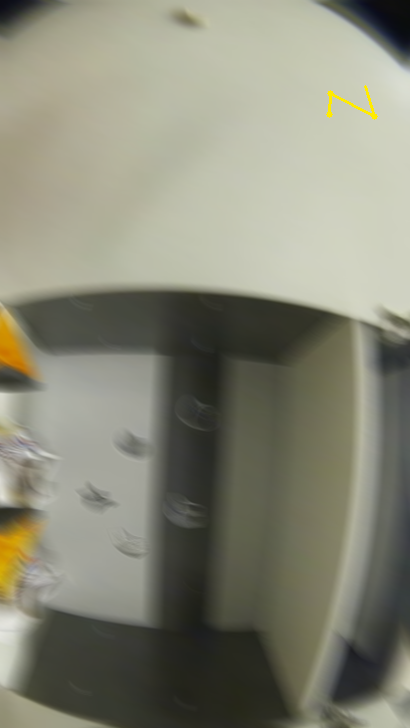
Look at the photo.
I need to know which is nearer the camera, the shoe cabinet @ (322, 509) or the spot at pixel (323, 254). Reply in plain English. The spot at pixel (323, 254) is closer to the camera.
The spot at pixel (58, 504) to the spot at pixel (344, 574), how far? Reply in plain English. It comes to 48.5 cm.
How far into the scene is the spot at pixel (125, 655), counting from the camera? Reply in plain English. Its depth is about 29.2 cm.
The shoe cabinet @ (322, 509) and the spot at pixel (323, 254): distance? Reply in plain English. It's about 28.6 cm.
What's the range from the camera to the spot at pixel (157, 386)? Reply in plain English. 49.8 cm from the camera.
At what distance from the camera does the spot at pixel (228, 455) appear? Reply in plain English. About 47.7 cm from the camera.
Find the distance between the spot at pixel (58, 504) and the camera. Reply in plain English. 43.7 cm or so.
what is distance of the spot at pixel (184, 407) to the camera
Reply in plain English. 49.0 cm from the camera.
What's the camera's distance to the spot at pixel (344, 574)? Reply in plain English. Its depth is about 25.1 cm.
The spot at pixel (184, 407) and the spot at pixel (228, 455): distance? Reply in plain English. Estimated: 10.7 cm.
